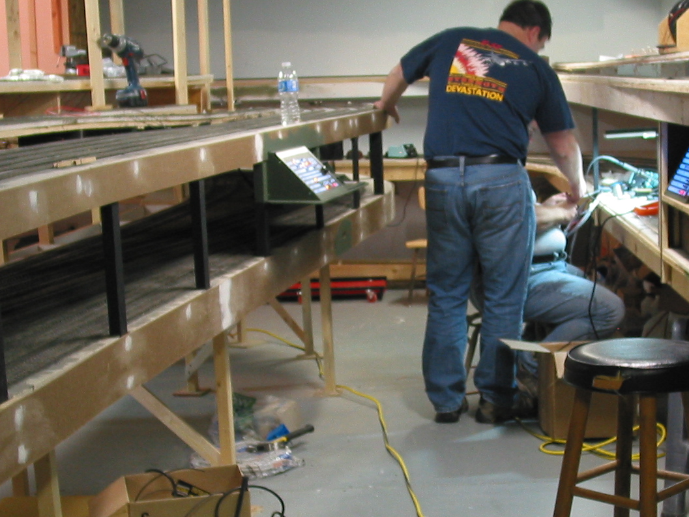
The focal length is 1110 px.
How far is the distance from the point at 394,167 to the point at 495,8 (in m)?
1.79

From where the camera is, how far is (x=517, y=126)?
479 cm

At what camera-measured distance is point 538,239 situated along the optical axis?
17.1ft

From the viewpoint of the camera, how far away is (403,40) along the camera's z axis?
9100 millimetres

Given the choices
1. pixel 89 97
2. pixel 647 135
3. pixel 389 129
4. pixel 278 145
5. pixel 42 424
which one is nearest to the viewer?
pixel 42 424

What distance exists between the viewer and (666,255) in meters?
4.06

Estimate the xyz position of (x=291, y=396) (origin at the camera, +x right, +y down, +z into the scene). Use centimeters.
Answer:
(-25, 67, 539)

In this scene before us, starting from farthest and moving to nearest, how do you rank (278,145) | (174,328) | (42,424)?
1. (278,145)
2. (174,328)
3. (42,424)

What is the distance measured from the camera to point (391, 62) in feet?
30.0

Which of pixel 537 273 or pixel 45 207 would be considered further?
pixel 537 273

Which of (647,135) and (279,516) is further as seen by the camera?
(647,135)

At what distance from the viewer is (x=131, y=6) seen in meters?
9.29

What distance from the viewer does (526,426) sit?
15.7 feet

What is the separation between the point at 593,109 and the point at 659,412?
2.36 metres

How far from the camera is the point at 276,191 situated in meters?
3.87

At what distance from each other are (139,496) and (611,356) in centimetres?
166

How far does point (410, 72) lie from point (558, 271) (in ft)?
3.73

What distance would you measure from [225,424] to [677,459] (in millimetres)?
1525

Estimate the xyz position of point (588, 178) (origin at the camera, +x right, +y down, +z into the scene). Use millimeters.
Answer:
(1372, -452, 6178)

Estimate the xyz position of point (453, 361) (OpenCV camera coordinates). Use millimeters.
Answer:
(480, 453, 4851)

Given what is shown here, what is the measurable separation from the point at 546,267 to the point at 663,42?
5.46 ft

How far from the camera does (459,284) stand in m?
4.86
